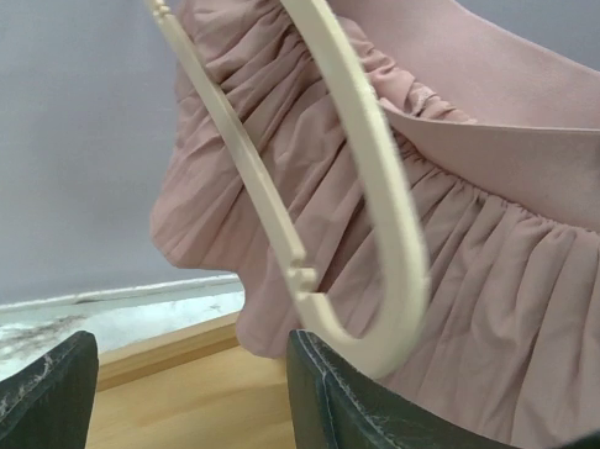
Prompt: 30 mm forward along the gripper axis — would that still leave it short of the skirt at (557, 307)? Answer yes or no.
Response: yes

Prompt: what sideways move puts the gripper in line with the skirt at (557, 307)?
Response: 15.4 cm right

